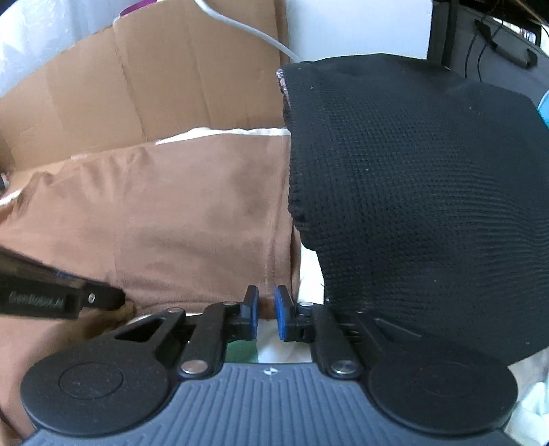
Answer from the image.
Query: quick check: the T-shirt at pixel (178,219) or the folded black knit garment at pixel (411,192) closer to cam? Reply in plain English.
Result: The folded black knit garment, by the look of it.
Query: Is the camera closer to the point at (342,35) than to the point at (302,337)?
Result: No.
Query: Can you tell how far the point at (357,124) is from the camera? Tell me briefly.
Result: 11.0 centimetres or so.
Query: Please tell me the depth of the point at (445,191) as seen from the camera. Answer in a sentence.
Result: That's 8.6 centimetres.
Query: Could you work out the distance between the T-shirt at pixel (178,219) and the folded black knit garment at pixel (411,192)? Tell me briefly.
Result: Just about 17.7 centimetres.
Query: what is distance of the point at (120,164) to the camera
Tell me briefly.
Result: Somewhere near 27.7 centimetres.
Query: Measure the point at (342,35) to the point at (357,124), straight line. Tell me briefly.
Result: Estimated: 23.3 centimetres.
